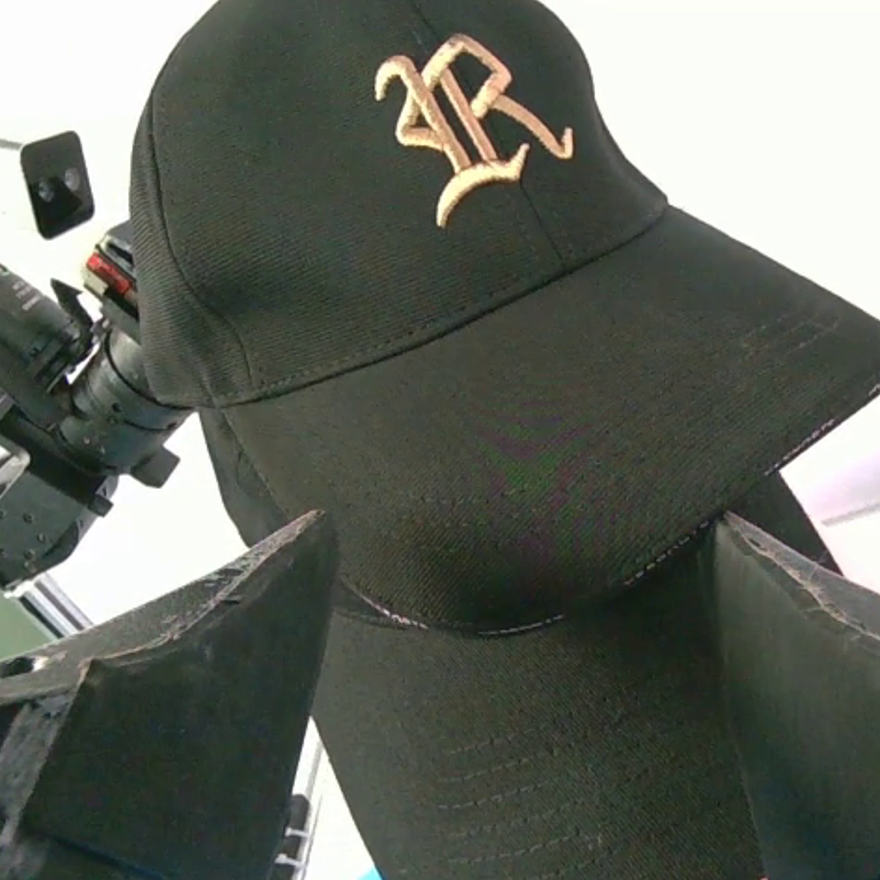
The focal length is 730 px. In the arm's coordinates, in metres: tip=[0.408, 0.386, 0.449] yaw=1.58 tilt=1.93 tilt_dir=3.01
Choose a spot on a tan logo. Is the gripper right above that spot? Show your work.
Tan logo: at (435, 135)
Going straight down, the gripper lands at: (545, 584)
Error right in the image ~ 0.004 m
Error up in the image ~ 0.083 m
Image right, in the arm's axes = (cos(yaw), sin(yaw)) = (cos(1.58), sin(1.58)) = (-0.009, 1.000)
Image up, in the arm's axes = (-sin(yaw), cos(yaw)) = (-1.000, -0.009)
Move = error right * image right + error up * image up = 0.004 * (-0.009, 1.000) + 0.083 * (-1.000, -0.009) = (-0.083, 0.003) m
Target = tip + move = (0.408, 0.386) + (-0.083, 0.003) = (0.325, 0.389) m
Length of the move = sqrt((-0.083)**2 + 0.003**2) = 0.083 m
Lined up (within 0.02 m)? 0.083 >= 0.02, so no
